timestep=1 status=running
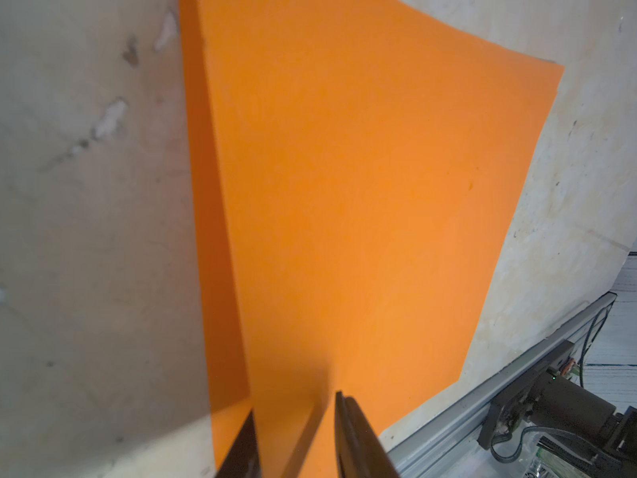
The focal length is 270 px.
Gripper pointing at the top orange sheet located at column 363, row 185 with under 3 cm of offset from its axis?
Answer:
No.
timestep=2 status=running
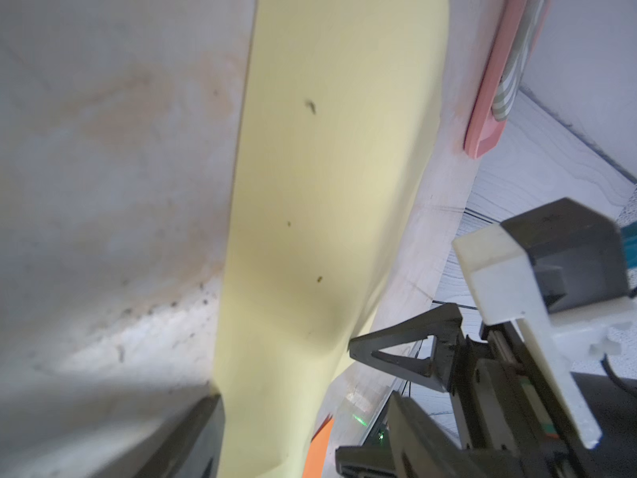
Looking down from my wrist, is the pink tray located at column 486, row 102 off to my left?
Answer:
No.
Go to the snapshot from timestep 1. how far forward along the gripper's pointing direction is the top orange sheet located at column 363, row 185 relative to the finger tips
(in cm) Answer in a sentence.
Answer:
The top orange sheet located at column 363, row 185 is 2.7 cm ahead.
